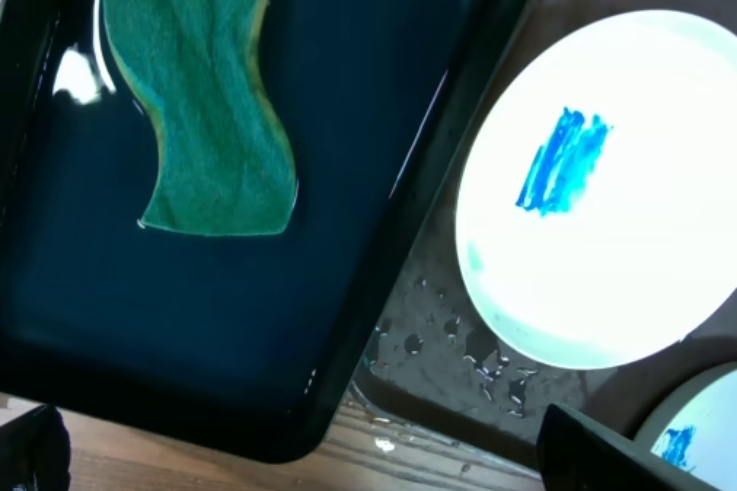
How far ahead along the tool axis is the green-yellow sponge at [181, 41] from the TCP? About 0.137 m
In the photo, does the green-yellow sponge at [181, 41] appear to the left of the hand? Yes
